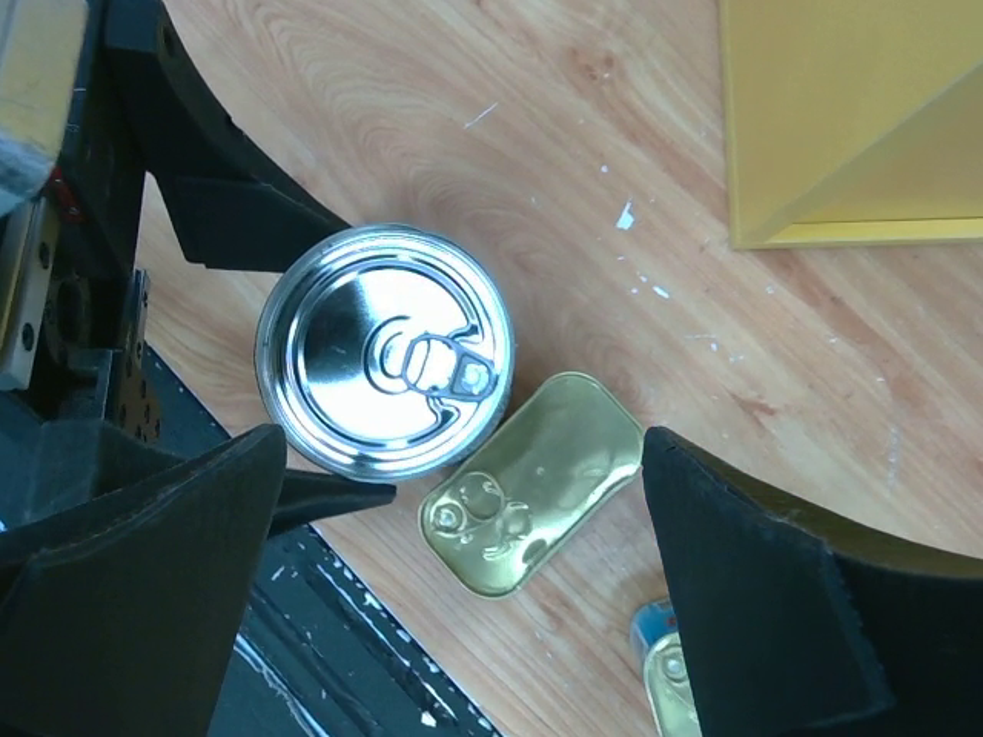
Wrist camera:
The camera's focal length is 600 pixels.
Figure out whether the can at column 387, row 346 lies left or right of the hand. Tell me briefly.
Left!
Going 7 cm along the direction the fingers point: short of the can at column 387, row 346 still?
No.
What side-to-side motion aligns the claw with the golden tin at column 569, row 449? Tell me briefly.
I'd say 4 cm to the right.
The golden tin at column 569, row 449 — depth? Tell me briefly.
Maybe 25 cm.
